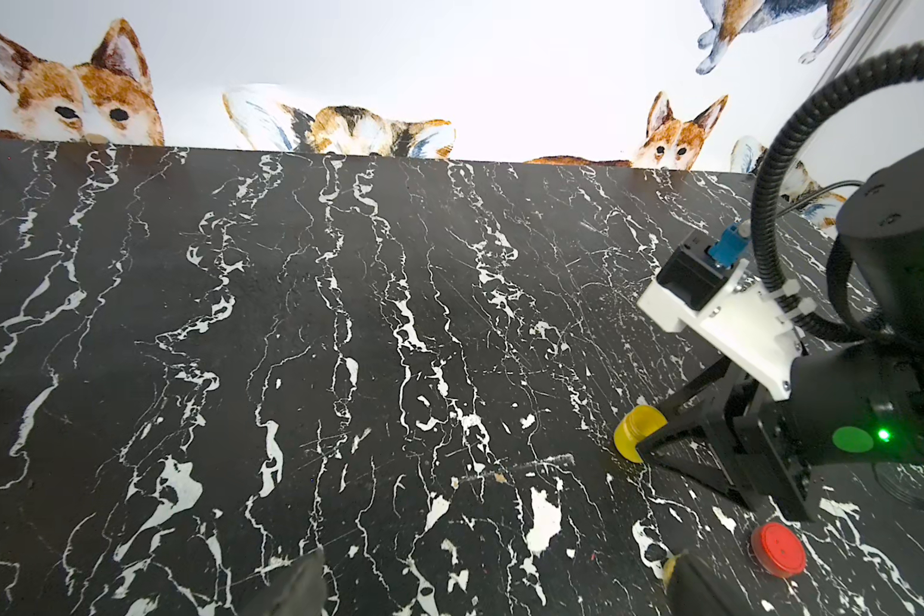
Q1. For alignment with the lid at column 783, row 550, is a rightward move of the end effector required?
(A) Yes (B) No
A1. (A)

Q2. Quick check: fingertips to the lid at column 783, row 550, along the approach axis, how far?
(A) 8.2 centimeters (B) 13.3 centimeters (C) 21.6 centimeters (D) 5.0 centimeters
A2. (B)

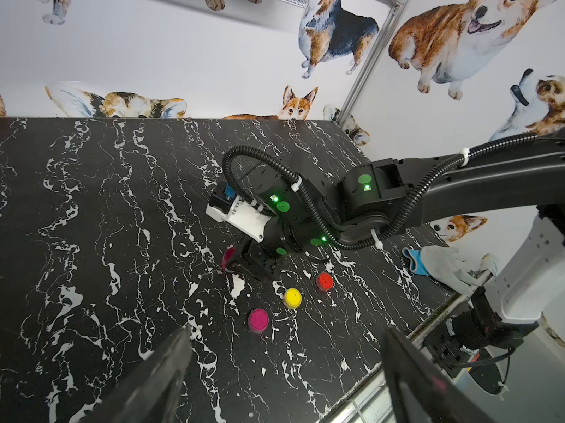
Q3. For alignment with the pink paint jar at column 258, row 319, is a rightward move of the end effector required?
(A) Yes (B) No
A3. (B)

Q4. Quick check: fingertips to the pink paint jar at column 258, row 319, along the approach axis, how far?
(A) 12.6 centimeters (B) 20.6 centimeters
A4. (B)

